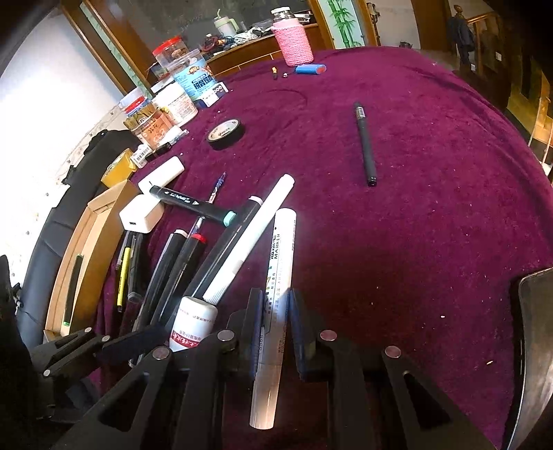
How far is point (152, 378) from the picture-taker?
51mm

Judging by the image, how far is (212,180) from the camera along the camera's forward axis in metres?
0.251

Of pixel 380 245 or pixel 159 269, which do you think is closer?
pixel 380 245

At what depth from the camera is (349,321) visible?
0.118 metres

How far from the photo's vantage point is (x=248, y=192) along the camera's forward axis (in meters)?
0.212

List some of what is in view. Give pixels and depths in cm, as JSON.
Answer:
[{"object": "white marker", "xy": [277, 294], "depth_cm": 12.1}, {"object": "tape roll", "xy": [225, 132], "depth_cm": 29.0}, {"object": "lone black pen", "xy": [365, 142], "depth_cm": 17.8}]

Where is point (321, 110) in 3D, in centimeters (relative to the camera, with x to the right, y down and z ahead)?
(6.8, -18.0, 25.5)

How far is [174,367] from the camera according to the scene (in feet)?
0.208

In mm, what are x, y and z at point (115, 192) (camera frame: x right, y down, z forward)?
(-287, -84, 303)

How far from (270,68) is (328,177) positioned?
1.754 ft

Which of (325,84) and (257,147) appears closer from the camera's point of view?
(257,147)

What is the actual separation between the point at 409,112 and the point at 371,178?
151 mm

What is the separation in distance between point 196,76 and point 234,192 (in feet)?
1.485

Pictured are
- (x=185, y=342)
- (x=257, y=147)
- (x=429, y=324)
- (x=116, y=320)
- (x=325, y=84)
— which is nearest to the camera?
(x=429, y=324)

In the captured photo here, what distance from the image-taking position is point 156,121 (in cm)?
37.3

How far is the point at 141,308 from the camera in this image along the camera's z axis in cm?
17.1

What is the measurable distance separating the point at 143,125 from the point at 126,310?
0.395 m

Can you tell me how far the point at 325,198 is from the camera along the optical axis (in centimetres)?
17.4
